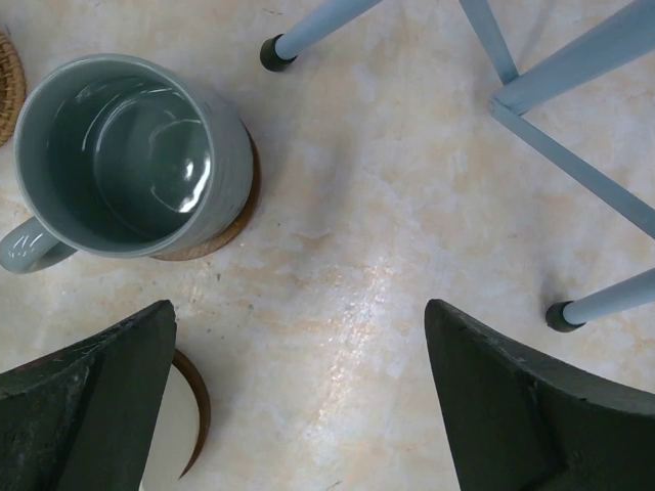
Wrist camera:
Q: Given 53 cm, is point (192,313) nearer the camera than that? (yes/no)
A: Yes
Q: Given 20 cm, is point (276,287) nearer the camera than that? (yes/no)
A: No
Q: Given 42 cm, is point (280,367) nearer the camera than that? (yes/no)
A: Yes
Q: Given 20 cm, is point (33,366) nearer the camera than that? (yes/no)
A: Yes
Q: Given 60 cm, is point (464,92) nearer the camera than that? (yes/no)
A: Yes
Q: Given 14 cm, is point (66,410) nearer the camera than that? (yes/no)
A: Yes
Q: How far is point (389,340) from where the picture was taken, in centimeters?
A: 30.1 cm
